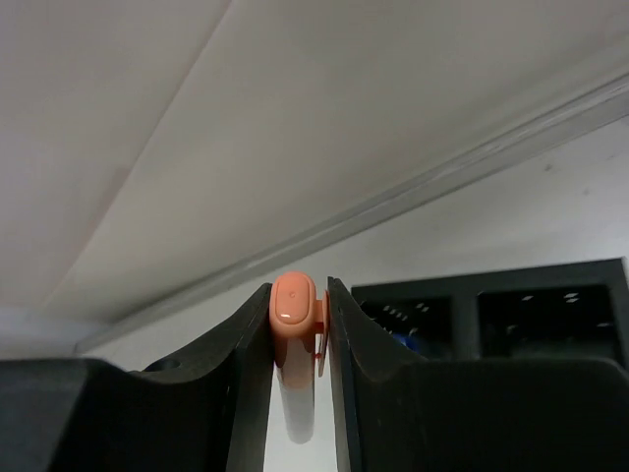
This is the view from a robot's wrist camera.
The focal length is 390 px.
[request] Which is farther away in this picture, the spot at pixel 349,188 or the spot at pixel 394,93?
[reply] Farther: the spot at pixel 349,188
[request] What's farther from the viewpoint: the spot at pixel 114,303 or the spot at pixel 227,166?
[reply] Farther: the spot at pixel 114,303
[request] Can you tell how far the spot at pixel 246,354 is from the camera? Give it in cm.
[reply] I'd say 8.4 centimetres.
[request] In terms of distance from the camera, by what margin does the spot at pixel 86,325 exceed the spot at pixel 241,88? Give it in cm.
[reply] Something like 55.5 centimetres.
